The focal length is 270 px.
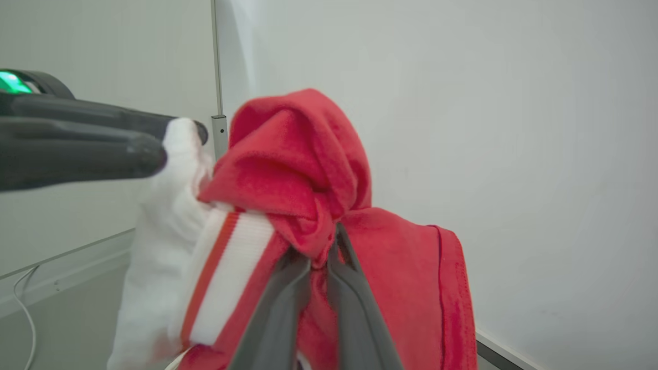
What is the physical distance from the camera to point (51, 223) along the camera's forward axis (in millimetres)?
539

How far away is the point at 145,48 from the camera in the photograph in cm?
55.8

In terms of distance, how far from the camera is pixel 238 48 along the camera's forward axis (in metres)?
0.781

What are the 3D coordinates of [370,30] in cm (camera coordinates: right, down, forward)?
(9.4, -35.4, 65.2)

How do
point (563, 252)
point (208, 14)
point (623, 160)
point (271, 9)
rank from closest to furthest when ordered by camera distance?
point (623, 160) → point (563, 252) → point (208, 14) → point (271, 9)

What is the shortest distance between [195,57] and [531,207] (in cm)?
76.6

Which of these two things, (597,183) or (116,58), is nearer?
(597,183)

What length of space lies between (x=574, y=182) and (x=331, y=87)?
23.06 inches

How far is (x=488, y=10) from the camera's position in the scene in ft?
1.584

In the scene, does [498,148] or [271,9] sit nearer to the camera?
[498,148]

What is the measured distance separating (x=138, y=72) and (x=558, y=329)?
100.7 cm

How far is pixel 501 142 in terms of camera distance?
517mm

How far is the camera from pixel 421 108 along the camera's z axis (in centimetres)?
61.4

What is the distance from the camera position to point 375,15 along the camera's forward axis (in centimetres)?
63.3

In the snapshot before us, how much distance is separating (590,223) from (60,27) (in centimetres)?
98.5

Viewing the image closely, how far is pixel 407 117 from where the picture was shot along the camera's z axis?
25.18 inches

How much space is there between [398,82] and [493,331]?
0.627 m

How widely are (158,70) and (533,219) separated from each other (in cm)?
81.2

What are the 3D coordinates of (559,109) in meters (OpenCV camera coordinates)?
(0.374, -0.123, 0.444)

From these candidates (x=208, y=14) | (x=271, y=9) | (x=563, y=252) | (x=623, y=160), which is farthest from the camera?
(x=271, y=9)

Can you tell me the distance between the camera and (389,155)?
702 mm

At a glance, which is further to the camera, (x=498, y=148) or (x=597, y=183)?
(x=498, y=148)

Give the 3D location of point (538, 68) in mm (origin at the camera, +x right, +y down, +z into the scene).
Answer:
(341, -191, 454)
